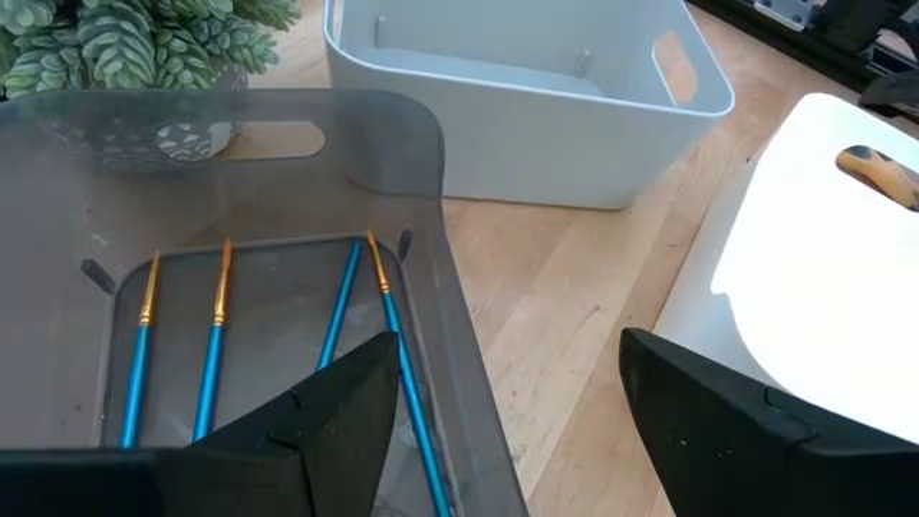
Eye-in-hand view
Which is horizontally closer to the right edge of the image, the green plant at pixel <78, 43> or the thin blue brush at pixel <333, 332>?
The thin blue brush
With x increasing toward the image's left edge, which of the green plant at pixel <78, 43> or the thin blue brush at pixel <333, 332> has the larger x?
The green plant
